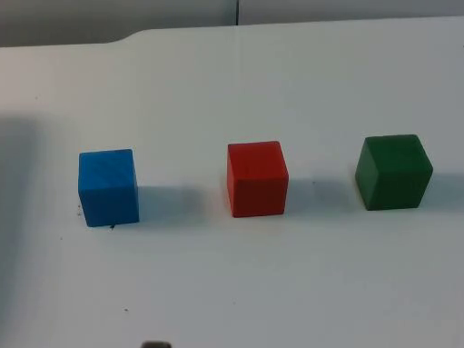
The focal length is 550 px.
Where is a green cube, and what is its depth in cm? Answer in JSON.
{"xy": [394, 172], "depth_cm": 47.2}
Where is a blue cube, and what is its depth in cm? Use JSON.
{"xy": [108, 186], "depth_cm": 47.3}
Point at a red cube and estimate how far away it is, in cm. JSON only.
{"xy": [257, 178], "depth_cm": 47.2}
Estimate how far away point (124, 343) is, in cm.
42.7
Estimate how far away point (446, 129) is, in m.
0.585
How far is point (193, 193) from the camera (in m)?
0.532
